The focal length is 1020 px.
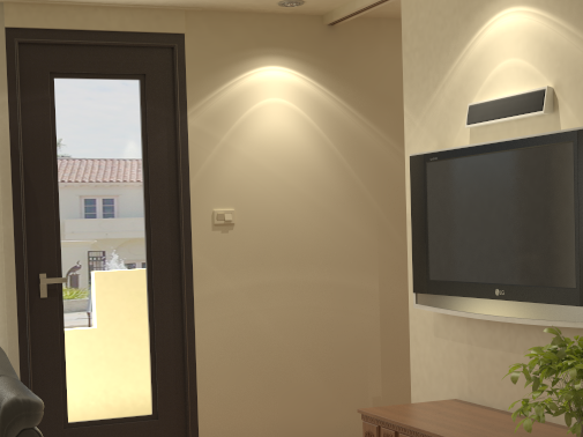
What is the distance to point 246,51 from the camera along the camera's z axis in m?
6.00

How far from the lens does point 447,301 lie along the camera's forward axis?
4860 mm

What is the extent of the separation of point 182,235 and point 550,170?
2.33m

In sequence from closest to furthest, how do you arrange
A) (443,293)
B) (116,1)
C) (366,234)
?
(443,293) → (116,1) → (366,234)

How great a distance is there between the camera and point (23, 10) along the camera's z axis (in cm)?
545

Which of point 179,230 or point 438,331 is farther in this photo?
point 179,230

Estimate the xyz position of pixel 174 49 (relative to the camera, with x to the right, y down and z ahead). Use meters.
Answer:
(-0.66, -0.95, 5.82)

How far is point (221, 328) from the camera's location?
232 inches

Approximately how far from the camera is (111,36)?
223 inches

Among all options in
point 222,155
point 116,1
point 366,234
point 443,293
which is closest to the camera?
point 443,293

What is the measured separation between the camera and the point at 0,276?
536 centimetres

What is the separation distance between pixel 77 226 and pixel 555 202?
2671 millimetres

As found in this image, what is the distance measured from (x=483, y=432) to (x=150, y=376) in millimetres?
2245

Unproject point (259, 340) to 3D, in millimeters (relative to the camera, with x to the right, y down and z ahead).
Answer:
(-190, 716, 5989)

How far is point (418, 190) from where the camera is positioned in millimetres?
5047

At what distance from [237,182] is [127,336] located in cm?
110

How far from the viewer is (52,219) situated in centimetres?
552

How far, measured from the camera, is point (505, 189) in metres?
4.43

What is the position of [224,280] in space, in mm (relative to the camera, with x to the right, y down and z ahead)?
(-388, 358, 5906)

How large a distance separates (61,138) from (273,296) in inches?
60.3

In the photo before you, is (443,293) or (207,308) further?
(207,308)

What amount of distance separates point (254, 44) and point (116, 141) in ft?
3.30
